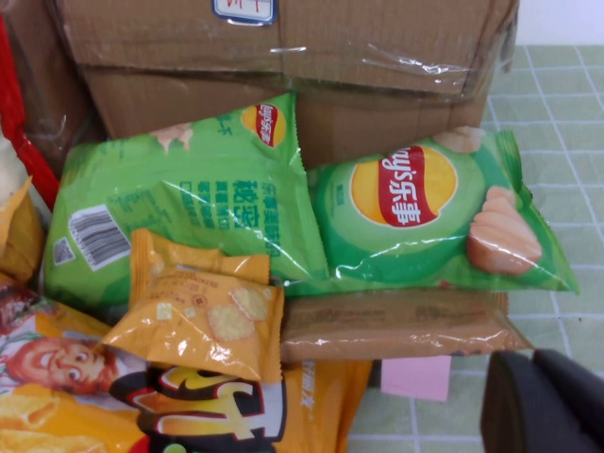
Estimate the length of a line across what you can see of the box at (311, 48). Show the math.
Real size ≈ 27.7 cm
Edge pixels: (72, 48), (499, 48)
Size in the image = 499 − 72 = 427 px
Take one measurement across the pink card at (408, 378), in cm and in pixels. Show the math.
Real size ≈ 3.6 cm
Edge pixels: (381, 378), (448, 378)
Size in the image = 448 − 381 = 67 px
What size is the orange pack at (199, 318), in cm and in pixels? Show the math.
Real size ≈ 7.5 cm
Edge pixels: (132, 306), (279, 333)
Size in the image = √((279 − 132)² + (333 − 306)²) = 149 px
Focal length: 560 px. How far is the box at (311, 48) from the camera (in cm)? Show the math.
Depth = focal length × real size ÷ size in the image = 560 × 27.7 ÷ 427 = 36.3 cm
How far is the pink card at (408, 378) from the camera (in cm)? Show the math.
Depth = focal length × real size ÷ size in the image = 560 × 3.6 ÷ 67 = 30.1 cm
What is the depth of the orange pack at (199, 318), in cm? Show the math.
Depth = focal length × real size ÷ size in the image = 560 × 7.5 ÷ 149 = 28.2 cm
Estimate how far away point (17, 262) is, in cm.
35.2
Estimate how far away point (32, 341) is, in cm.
27.4
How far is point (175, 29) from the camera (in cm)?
35.9
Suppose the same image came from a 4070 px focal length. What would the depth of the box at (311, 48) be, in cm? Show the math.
Depth = focal length × real size ÷ size in the image = 4070 × 27.7 ÷ 427 = 264.0 cm
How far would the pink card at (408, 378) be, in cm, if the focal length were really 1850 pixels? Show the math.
Depth = focal length × real size ÷ size in the image = 1850 × 3.6 ÷ 67 = 99.4 cm
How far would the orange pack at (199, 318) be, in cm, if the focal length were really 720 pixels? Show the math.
Depth = focal length × real size ÷ size in the image = 720 × 7.5 ÷ 149 = 36.2 cm
